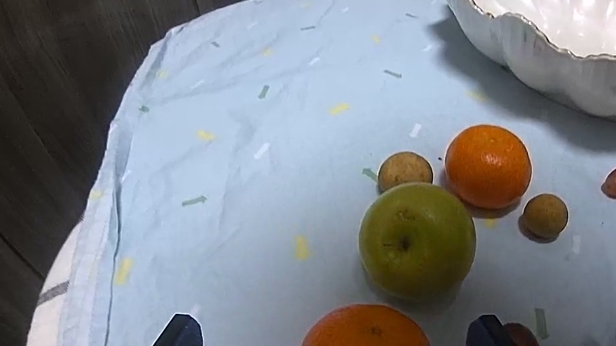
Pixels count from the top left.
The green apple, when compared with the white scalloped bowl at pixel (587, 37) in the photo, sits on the left.
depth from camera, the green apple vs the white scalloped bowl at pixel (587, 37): closer
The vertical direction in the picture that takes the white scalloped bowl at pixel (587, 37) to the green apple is down.
